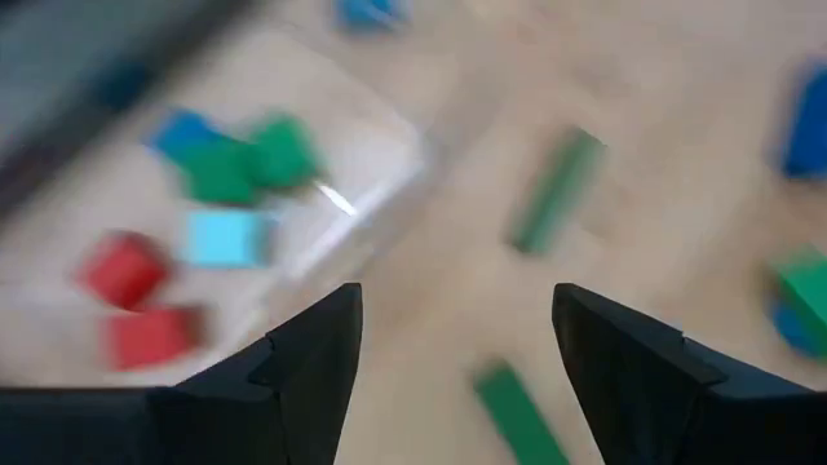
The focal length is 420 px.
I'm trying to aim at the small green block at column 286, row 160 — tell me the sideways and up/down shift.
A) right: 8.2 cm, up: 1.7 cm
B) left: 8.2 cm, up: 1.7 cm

B

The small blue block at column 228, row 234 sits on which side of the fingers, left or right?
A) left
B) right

A

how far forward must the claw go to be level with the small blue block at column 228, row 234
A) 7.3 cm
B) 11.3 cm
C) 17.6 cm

B

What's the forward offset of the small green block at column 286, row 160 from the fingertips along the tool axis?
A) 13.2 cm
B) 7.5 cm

A

